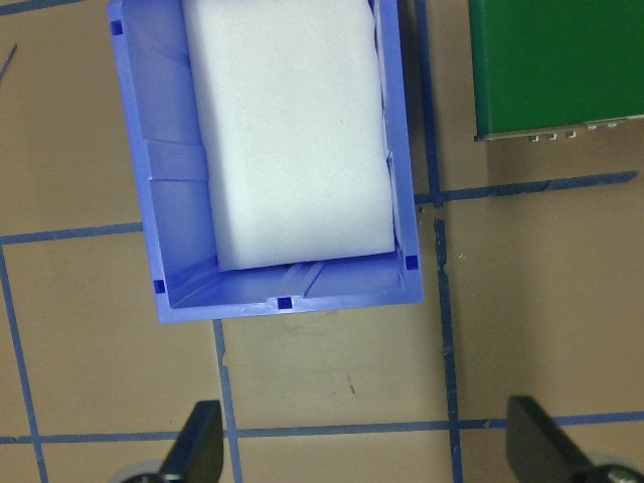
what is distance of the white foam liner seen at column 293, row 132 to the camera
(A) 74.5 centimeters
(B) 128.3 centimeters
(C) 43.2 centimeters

(C) 43.2 centimeters

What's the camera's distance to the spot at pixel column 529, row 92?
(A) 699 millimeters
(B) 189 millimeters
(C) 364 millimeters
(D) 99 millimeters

(C) 364 millimeters

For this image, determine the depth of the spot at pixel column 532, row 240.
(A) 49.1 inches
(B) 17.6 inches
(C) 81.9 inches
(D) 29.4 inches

(B) 17.6 inches

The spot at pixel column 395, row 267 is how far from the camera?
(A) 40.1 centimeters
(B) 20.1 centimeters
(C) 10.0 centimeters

(A) 40.1 centimeters

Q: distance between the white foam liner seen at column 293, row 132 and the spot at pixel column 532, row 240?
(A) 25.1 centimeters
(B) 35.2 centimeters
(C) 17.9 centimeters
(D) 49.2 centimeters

(A) 25.1 centimeters

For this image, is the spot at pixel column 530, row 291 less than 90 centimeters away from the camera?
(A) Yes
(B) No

(A) Yes

